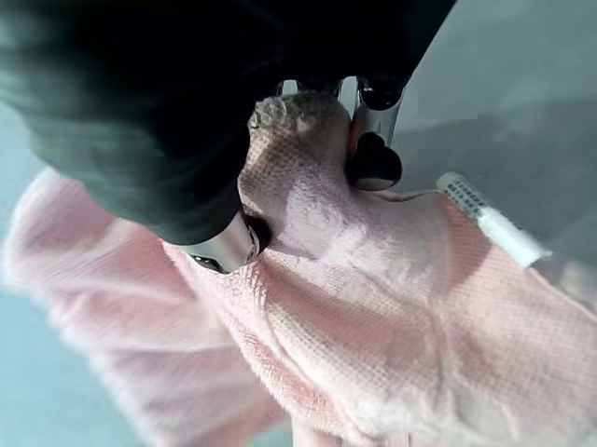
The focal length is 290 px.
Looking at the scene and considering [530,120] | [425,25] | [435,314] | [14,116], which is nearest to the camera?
[425,25]

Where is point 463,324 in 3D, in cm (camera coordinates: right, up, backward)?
(10.6, -5.2, -17.5)

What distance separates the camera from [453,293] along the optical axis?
178 mm

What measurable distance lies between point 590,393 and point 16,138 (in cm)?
40.3

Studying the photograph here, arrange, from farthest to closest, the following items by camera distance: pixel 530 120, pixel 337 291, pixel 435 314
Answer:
pixel 530 120 > pixel 435 314 > pixel 337 291

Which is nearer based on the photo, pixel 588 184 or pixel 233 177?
pixel 233 177

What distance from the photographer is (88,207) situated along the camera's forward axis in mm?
149

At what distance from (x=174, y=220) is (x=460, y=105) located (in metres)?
0.26

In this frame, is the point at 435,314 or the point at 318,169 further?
the point at 435,314

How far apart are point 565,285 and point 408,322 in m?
0.09

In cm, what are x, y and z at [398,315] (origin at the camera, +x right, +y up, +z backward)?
(6.4, -4.4, -16.4)

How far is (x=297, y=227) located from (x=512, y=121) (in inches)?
9.43

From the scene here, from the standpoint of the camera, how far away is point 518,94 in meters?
0.24

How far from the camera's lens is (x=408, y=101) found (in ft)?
0.77

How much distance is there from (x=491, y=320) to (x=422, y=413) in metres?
0.07

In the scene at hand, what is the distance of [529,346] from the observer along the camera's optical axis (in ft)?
0.53

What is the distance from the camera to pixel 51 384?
1.077 feet

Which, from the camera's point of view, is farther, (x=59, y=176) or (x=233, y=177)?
(x=59, y=176)

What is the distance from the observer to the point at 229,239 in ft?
0.29

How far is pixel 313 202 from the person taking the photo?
0.12 metres

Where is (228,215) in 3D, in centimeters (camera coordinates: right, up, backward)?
(-1.6, 0.6, -8.2)

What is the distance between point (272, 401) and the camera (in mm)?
217

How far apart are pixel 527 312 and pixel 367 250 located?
0.341ft
